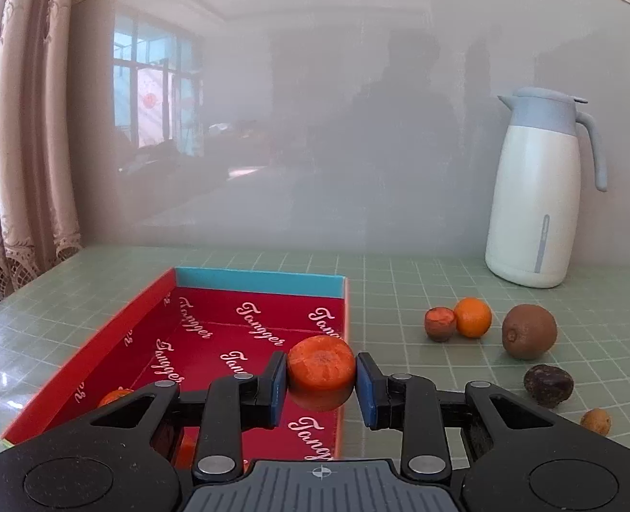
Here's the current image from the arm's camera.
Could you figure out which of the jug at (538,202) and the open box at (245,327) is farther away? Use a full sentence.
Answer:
Out of the jug at (538,202) and the open box at (245,327), the one further from the camera is the jug.
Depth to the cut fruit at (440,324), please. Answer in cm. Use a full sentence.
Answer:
The camera's distance to the cut fruit at (440,324) comes out to 30.4 centimeters.
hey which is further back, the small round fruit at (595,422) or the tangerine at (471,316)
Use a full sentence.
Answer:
Of the small round fruit at (595,422) and the tangerine at (471,316), the camera is farther from the tangerine.
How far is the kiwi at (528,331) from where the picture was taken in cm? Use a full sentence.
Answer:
The z-distance from the camera to the kiwi at (528,331) is 26.3 centimeters.
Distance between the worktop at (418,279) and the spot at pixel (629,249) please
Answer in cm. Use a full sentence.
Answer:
In the real scene, the worktop at (418,279) and the spot at pixel (629,249) are separated by 46.5 centimeters, point to point.
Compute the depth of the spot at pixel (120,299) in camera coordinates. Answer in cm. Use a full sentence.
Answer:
The z-distance from the camera to the spot at pixel (120,299) is 38.7 centimeters.
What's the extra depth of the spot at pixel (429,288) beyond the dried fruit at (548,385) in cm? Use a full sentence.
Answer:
Taking the dried fruit at (548,385) as the reference, the spot at pixel (429,288) is farther away by 22.1 centimeters.
